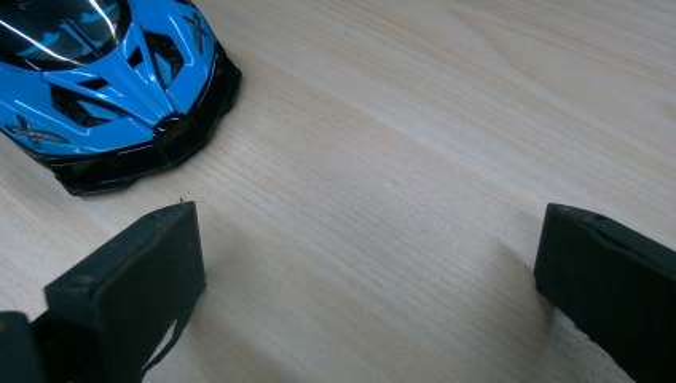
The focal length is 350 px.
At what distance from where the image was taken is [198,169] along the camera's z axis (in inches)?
4.61

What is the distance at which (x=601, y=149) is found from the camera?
0.399 ft

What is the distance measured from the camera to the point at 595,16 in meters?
0.151

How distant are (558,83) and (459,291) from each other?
3.69 inches

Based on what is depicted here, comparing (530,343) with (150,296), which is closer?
(150,296)

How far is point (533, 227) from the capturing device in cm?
10.9

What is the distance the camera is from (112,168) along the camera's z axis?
0.358 feet

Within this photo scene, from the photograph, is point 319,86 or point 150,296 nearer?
point 150,296

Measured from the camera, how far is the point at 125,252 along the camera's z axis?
0.061 m

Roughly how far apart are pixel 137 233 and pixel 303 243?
0.160 feet

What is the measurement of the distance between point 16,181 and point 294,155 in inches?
3.67

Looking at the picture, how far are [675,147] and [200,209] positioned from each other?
0.546 feet

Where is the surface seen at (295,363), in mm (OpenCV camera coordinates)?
(-11, 45, 91)

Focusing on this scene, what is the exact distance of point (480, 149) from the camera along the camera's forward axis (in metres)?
0.120

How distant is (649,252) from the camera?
0.062m

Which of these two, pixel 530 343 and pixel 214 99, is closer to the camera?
pixel 530 343

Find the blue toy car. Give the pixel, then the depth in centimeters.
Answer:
(112,88), 10.7 centimeters

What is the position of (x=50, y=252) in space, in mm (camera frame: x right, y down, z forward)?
(-87, 18, 105)
